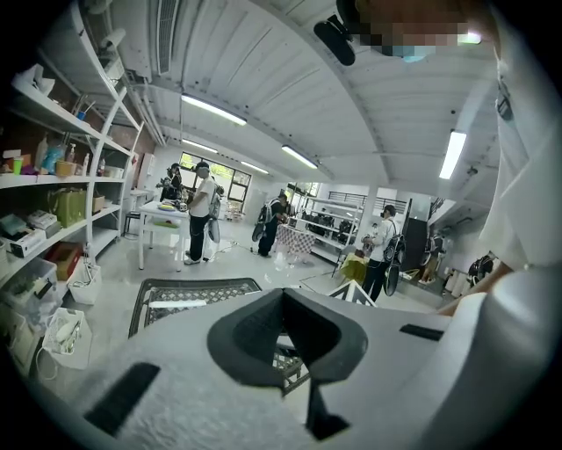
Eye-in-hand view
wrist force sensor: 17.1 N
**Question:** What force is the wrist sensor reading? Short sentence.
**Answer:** The wrist force sensor reads 17.1 N.

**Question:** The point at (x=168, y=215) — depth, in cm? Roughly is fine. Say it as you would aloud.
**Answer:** one hundred twenty-seven centimetres

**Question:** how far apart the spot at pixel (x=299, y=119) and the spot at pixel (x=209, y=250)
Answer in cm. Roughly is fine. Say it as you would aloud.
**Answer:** three hundred eight centimetres

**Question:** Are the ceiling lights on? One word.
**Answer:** Yes

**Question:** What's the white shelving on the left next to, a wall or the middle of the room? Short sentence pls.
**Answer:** The white shelving is next to the wall.

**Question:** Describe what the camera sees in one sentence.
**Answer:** A fisheye view over a dark-jawed gripper shows a bright workshop-like room with several people standing at tables, and cluttered white shelves on the left.

